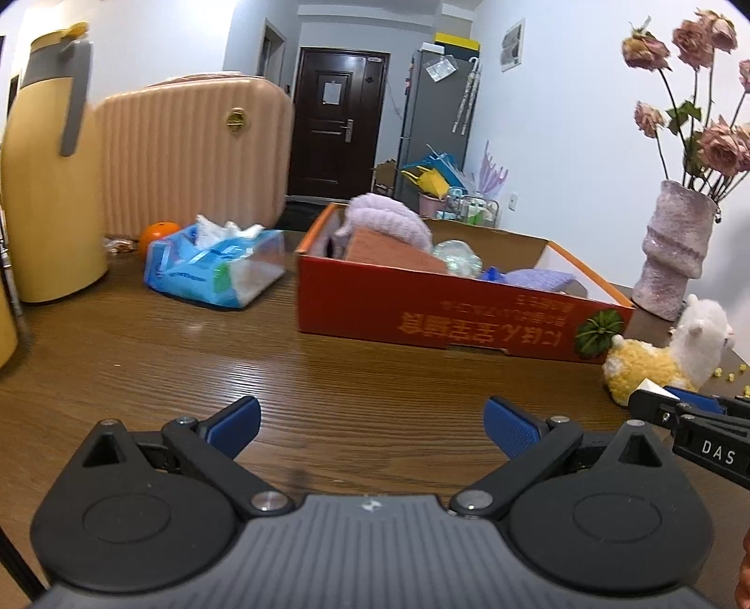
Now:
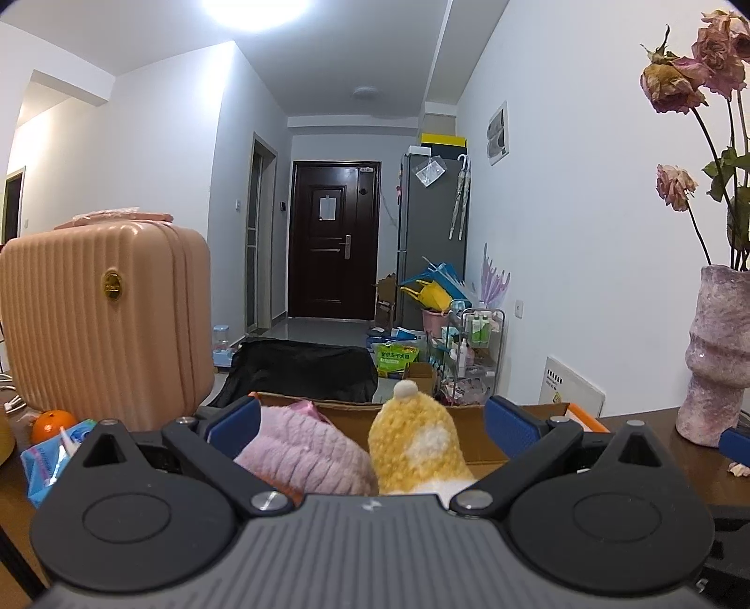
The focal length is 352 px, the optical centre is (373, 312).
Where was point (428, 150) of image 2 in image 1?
[441, 49]
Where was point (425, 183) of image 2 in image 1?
[435, 78]
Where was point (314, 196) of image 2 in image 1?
[320, 80]
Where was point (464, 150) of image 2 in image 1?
[477, 54]
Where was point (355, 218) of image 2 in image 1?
[359, 104]
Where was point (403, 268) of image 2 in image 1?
[405, 153]
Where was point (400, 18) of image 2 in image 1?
out of view
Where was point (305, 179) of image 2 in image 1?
[311, 64]
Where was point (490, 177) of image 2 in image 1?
[499, 82]
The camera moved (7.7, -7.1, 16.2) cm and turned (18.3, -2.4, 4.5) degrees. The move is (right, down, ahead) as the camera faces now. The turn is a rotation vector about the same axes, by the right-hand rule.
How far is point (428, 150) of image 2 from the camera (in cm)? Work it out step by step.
Same point in image 1: (441, 49)
Lens distortion: too large to triangulate
Depth ≈ 268.9 cm
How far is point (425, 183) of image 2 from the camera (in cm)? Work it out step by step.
Same point in image 1: (435, 78)
Lens distortion: too large to triangulate
Depth ≈ 272.3 cm
